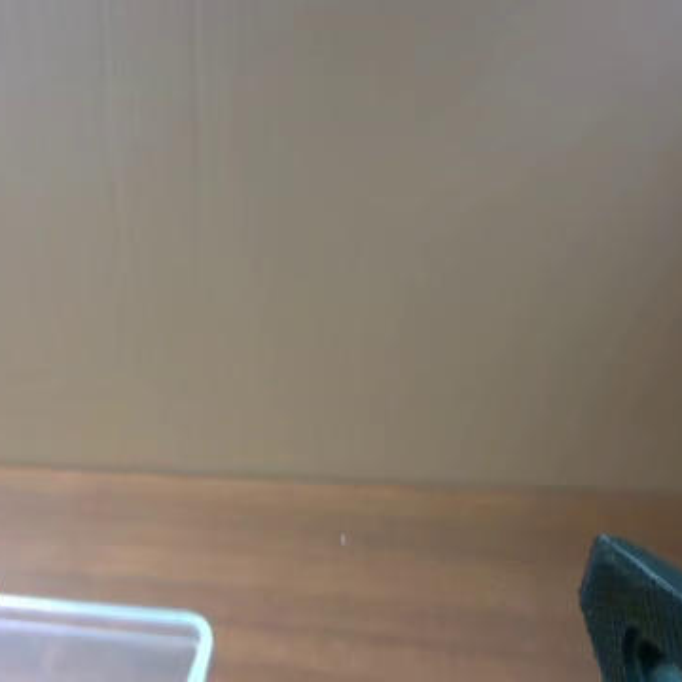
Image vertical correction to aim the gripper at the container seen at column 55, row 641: Down.
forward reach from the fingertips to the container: 18.5 centimeters.
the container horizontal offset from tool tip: Left by 14.0 centimeters.
